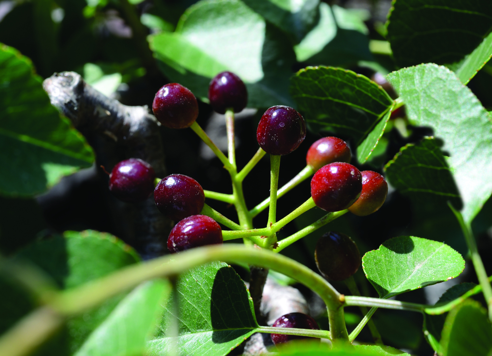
In this photo, of the green leaf seen at (339, 101) and the unripe reddish cherry seen at (194, 233), the more distant one is the green leaf.
The actual length of the cherry stem seen at (309, 229) is close to 15mm.
The length of the green branch stem seen at (284, 189) is about 15mm.
